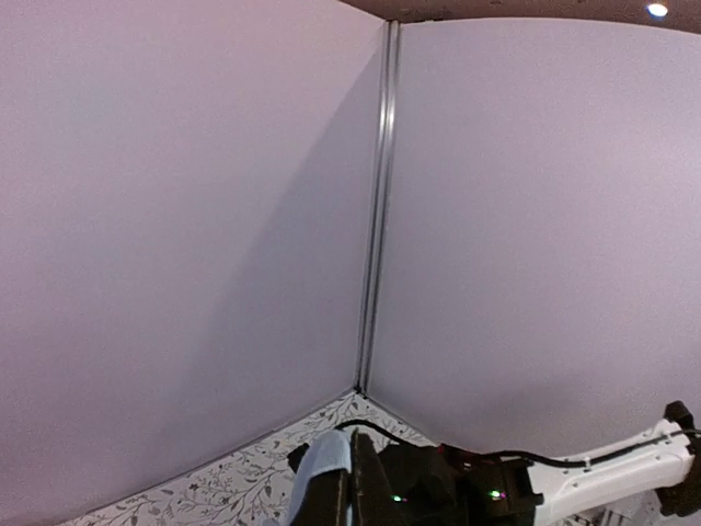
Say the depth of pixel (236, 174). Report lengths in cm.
59.1 cm
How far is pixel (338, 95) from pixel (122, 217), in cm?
46.4 cm
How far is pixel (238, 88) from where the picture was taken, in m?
0.543 m
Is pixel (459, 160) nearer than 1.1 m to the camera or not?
yep
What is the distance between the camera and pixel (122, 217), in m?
0.473 m
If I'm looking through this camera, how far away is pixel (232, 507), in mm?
591 mm
